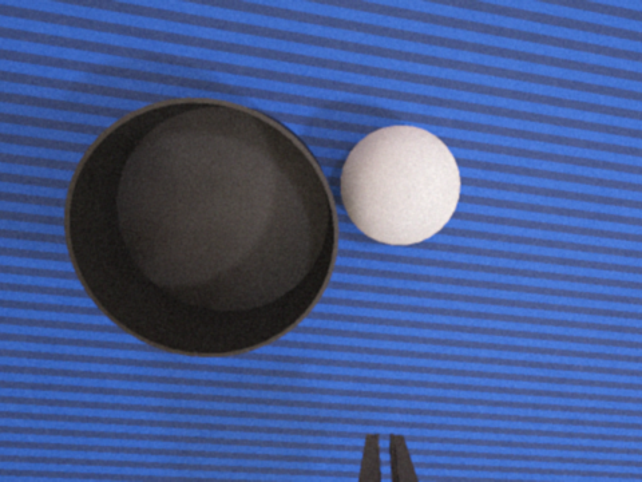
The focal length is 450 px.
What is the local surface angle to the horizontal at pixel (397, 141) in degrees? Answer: 54
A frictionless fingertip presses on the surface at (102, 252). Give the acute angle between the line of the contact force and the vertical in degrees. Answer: 90
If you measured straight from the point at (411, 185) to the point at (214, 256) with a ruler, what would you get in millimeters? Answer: 117
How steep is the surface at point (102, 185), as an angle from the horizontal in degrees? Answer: 90
